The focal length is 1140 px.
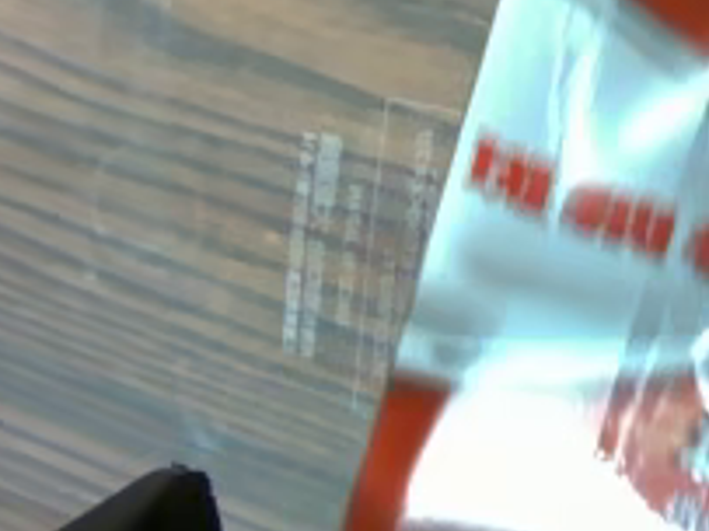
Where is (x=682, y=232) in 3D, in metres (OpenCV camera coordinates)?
(0.033, -0.003, 0.111)

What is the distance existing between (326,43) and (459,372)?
0.064 metres

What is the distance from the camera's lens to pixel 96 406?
205 mm

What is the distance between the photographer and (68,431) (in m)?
0.209

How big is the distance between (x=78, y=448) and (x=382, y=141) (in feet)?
0.260

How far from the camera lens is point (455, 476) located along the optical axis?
126 millimetres

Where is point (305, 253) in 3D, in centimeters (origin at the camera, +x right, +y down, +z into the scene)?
(-0.7, -0.2, 17.9)

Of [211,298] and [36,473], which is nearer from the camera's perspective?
[211,298]

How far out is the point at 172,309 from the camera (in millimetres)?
193

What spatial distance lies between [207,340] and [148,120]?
0.036 meters

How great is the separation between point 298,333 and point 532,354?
0.224 ft

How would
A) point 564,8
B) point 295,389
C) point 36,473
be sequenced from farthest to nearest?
point 36,473, point 295,389, point 564,8

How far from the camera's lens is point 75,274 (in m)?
0.200

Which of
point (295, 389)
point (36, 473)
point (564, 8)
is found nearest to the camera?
point (564, 8)

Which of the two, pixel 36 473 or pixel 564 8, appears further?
pixel 36 473

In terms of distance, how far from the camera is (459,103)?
161 millimetres

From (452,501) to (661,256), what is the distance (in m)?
0.035

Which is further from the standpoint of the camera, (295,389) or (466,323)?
(295,389)

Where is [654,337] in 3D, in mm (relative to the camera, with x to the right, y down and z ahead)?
(30, 8, 114)

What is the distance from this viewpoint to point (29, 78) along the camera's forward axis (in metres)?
0.195

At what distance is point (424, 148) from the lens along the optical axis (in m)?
0.165

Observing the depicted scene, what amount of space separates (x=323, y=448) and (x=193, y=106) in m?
0.057

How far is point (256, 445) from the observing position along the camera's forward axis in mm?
192
